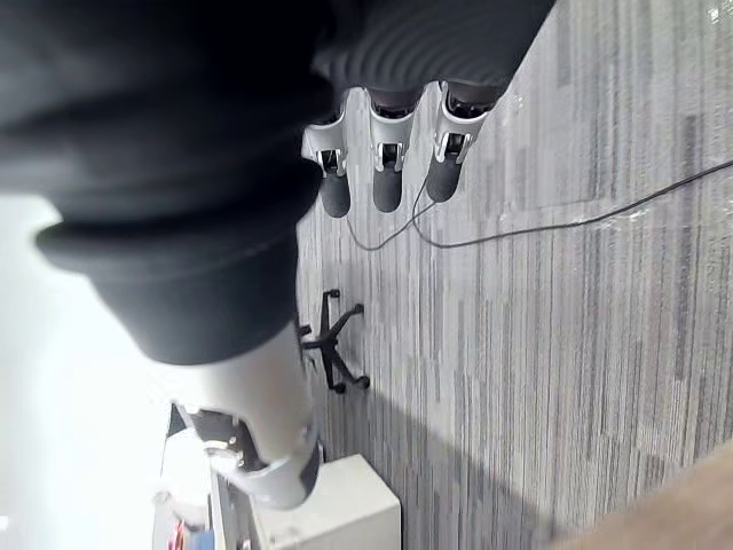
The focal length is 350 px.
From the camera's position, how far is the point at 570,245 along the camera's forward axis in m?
0.731

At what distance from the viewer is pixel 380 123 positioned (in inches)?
5.48

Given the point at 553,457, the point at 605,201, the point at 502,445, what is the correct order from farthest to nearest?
1. the point at 502,445
2. the point at 553,457
3. the point at 605,201

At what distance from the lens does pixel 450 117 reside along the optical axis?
12.2 cm

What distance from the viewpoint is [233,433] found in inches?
3.06

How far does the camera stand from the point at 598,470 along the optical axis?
27.68 inches

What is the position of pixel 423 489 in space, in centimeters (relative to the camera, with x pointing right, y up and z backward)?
(24.2, -73.2, -127.3)

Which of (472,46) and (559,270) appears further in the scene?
(559,270)

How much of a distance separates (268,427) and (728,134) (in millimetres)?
753

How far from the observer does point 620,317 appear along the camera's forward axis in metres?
0.651

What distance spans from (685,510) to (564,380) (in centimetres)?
73.8

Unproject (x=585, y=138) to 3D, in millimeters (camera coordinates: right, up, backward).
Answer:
(455, 301, -691)

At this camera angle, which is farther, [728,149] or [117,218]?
[728,149]

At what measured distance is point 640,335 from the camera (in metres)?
0.622

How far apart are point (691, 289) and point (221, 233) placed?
749mm

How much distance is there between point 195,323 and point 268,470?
50mm

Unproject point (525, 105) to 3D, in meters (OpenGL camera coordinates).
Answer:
(0.392, 0.427, -0.811)

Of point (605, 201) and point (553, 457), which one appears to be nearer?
point (605, 201)

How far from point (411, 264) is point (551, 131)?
610mm

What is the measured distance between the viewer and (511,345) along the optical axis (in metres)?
0.886

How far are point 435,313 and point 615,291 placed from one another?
54.8 centimetres

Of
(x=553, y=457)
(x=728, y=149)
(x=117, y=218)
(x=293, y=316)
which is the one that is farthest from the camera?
(x=553, y=457)

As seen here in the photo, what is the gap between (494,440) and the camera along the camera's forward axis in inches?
37.43
